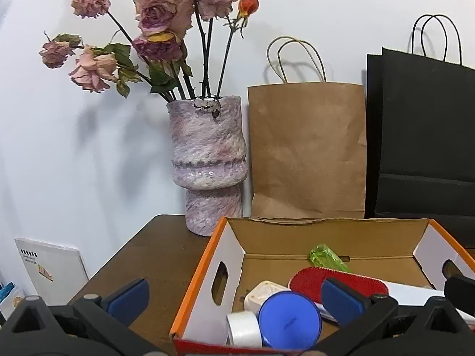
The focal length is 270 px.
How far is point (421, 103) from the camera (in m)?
0.318
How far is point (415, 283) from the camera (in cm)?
31.4
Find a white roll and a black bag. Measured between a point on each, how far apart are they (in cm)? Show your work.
White roll: at (244, 329), depth ≈ 22.3 cm
Black bag: at (433, 146), depth ≈ 33.4 cm
Difference across the image ≈ 36.9 cm
Depth difference = 33.4 - 22.3 = 11.1 cm
Distance = sqrt(difference across the image^2 + depth difference^2) = sqrt(36.9^2 + 11.1^2) = 38.5 cm
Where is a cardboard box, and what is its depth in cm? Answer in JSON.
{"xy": [328, 240], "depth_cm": 38.1}
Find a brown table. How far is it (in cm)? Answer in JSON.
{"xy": [161, 254], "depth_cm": 43.2}
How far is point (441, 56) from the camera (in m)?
0.348
